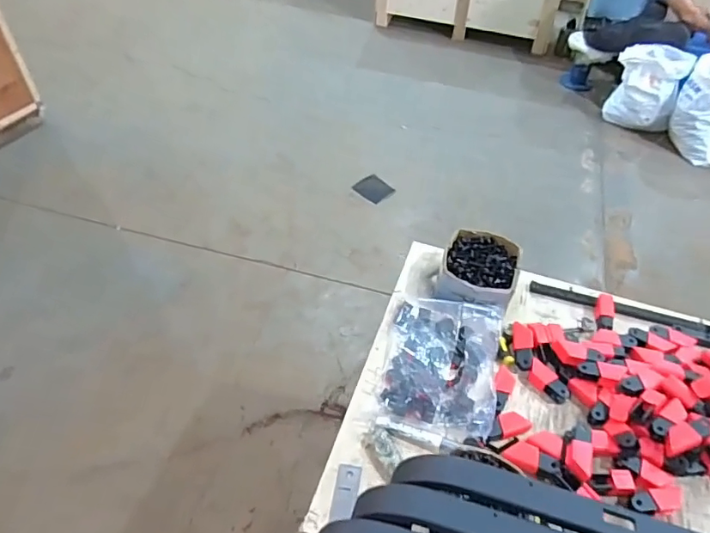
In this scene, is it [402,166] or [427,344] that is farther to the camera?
[402,166]

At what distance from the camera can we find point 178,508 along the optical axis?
1405 mm

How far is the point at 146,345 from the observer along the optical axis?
6.057ft

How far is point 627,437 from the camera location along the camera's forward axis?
2.486 ft

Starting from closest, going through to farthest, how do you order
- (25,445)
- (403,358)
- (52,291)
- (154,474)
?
1. (403,358)
2. (154,474)
3. (25,445)
4. (52,291)

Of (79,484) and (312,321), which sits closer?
(79,484)

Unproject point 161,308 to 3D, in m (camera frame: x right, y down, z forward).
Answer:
(-0.696, 0.150, 1.895)

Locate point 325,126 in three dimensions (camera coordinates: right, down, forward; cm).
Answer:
(-14.7, -72.6, 265.5)

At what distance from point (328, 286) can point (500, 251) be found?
1060mm

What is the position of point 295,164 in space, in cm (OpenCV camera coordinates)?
(-27.6, -48.2, 242.6)

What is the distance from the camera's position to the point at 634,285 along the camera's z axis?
204.5 cm

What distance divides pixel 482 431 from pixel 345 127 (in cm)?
214.2

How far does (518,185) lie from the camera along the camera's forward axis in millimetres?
2590

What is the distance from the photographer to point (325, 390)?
1.729m

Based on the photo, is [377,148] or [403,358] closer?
[403,358]

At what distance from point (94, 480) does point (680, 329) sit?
1.552 meters

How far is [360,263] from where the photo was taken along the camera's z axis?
211.8cm

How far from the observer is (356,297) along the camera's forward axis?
193.8 cm

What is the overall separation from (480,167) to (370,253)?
2.900ft

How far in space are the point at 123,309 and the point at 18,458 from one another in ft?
1.769

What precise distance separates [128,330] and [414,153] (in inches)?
62.62

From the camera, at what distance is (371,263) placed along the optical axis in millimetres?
2126

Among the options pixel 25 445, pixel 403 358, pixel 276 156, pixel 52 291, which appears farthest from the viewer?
pixel 276 156
